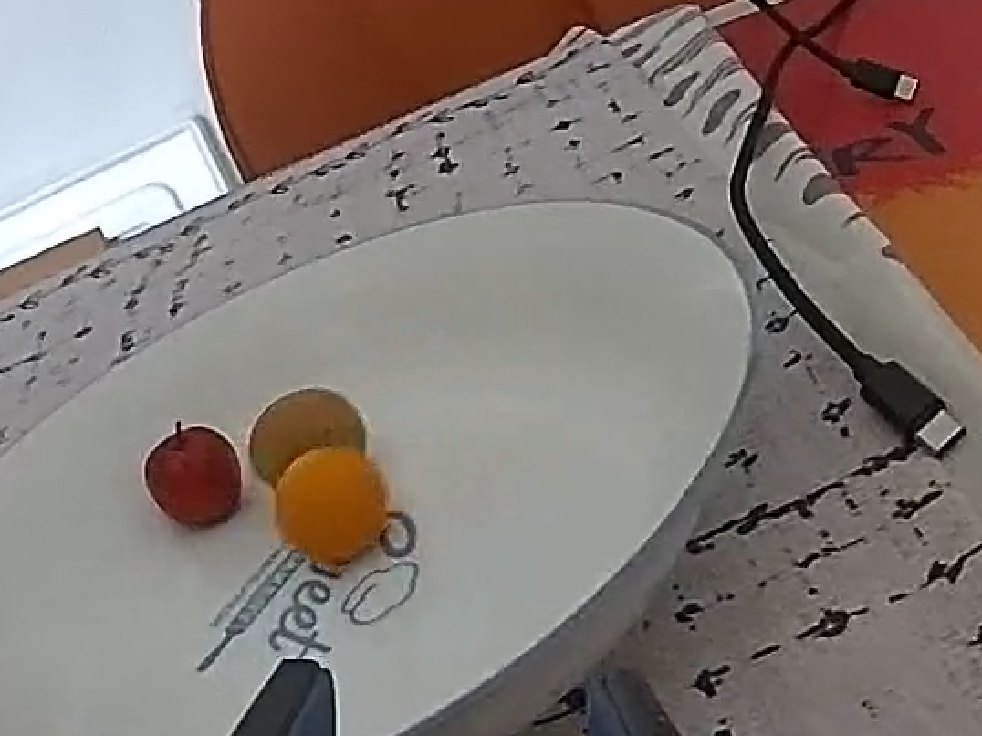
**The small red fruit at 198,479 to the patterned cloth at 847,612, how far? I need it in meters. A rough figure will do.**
Straight line: 0.16 m.

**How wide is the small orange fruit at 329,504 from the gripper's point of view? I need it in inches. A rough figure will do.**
That'd be about 1 in.

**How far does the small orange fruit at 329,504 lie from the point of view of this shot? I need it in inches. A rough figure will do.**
About 11 in from the camera.

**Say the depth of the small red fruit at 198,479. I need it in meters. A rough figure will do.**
0.32 m, roughly.

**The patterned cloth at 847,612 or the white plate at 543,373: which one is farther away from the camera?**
The white plate, I'd say.

